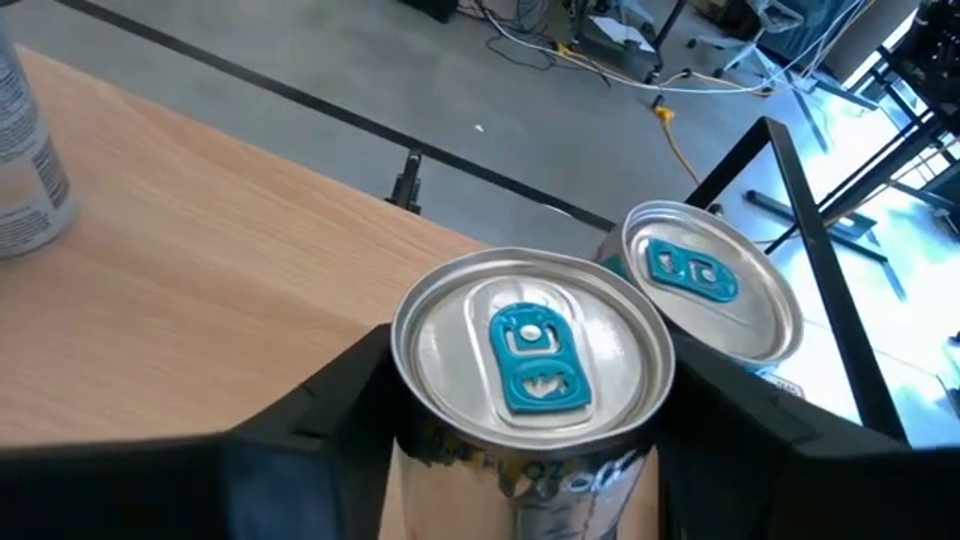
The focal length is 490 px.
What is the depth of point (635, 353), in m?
0.09
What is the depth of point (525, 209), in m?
1.82
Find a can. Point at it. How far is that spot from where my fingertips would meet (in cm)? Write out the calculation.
Where the fingertips would meet: pixel (524, 350), depth ≈ 10.9 cm
Can: pixel (531, 344), depth ≈ 9.0 cm
Forward = object depth - fingertip depth = 9.0 - 10.9 = -1.9 cm
Right of the fingertips ≈ -0.1 cm
Down from the fingertips ≈ -0.4 cm
Total distance = √(forward² + right² + down²) = √((-1.9)² + (-0.1)² + (-0.4)²) = 1.9 cm
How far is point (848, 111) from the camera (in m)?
3.97
